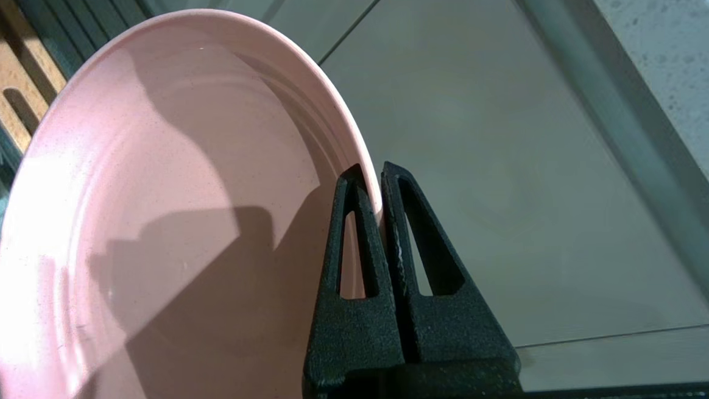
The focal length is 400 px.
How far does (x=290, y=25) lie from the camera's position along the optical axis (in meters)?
0.38

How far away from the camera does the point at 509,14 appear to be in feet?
0.86

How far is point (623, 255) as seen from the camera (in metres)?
0.29

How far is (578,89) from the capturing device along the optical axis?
10.17 inches

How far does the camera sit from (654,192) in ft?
0.85

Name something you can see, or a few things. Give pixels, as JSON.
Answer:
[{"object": "pink plate", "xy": [173, 217]}]

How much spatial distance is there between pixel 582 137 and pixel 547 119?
2.6 cm

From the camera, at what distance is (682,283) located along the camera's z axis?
0.27 metres

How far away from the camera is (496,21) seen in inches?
10.65

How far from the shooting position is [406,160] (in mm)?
377

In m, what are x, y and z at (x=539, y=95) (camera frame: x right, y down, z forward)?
(0.128, -0.072, 0.275)

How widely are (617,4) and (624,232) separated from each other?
153 mm

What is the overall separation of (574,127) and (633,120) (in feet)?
0.11

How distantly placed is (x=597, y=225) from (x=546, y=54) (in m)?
0.13

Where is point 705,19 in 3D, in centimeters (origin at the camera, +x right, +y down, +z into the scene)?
(17.6, -9.0, 20.0)

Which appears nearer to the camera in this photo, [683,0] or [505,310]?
[683,0]

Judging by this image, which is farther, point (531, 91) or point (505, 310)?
point (505, 310)

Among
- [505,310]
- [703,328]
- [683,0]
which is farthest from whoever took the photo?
[505,310]
